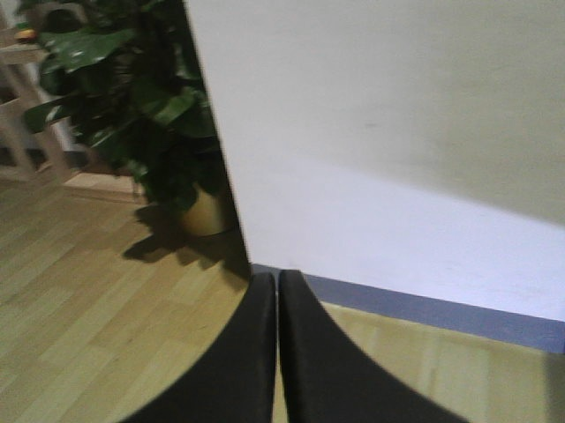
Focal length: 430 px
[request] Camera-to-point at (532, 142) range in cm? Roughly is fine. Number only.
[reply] 89
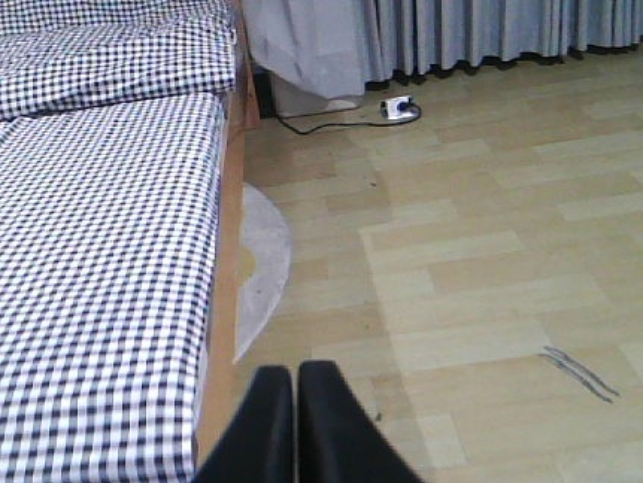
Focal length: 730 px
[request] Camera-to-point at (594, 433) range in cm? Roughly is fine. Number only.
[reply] 133
